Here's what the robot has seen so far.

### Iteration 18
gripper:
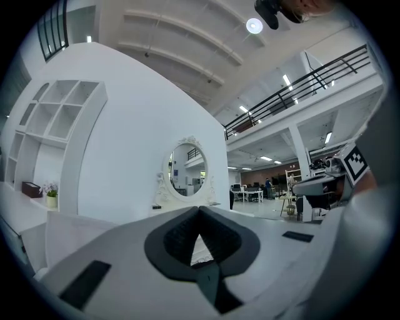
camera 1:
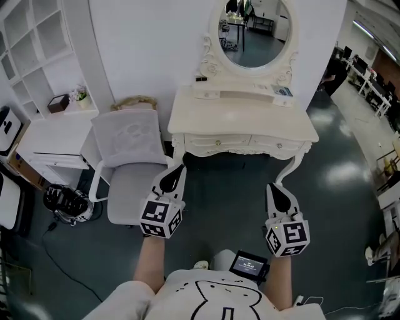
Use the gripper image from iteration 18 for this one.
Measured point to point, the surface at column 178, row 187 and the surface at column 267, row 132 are 9.9 feet apart.
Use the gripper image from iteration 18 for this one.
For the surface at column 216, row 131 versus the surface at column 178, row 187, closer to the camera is the surface at column 178, row 187.

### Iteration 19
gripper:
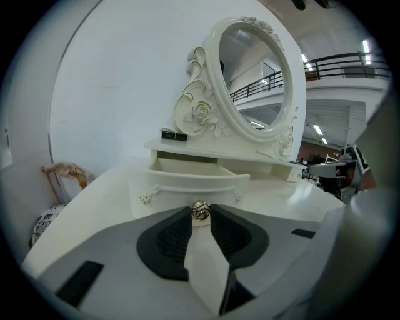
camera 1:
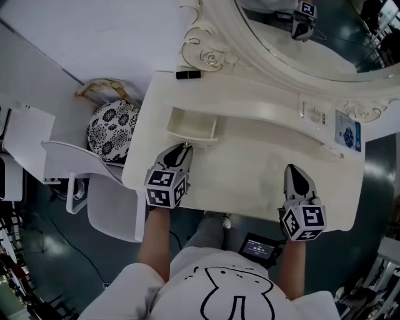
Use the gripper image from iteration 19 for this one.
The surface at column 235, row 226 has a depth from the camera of 0.2 feet.
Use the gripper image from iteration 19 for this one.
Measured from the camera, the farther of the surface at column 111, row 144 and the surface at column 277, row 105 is the surface at column 277, row 105.
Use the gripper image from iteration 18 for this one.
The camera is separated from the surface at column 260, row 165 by 20.1 feet.
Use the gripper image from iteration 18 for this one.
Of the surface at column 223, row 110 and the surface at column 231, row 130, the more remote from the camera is the surface at column 223, row 110.
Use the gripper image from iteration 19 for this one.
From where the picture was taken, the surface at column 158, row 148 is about 0.5 feet away.
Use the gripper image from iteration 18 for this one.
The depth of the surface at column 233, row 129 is 12.7 feet.
